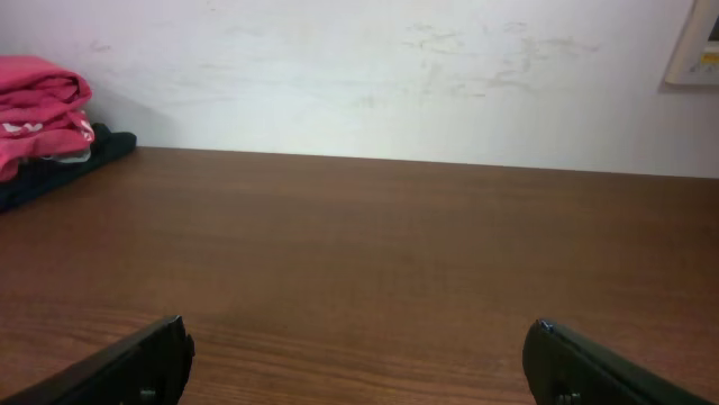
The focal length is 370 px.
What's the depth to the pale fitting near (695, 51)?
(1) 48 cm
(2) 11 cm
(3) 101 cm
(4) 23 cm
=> 1
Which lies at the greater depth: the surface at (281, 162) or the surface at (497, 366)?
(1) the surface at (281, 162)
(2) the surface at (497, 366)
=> 1
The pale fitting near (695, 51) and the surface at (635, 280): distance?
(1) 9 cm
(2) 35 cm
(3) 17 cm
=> 2
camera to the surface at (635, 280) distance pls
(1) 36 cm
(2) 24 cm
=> 1
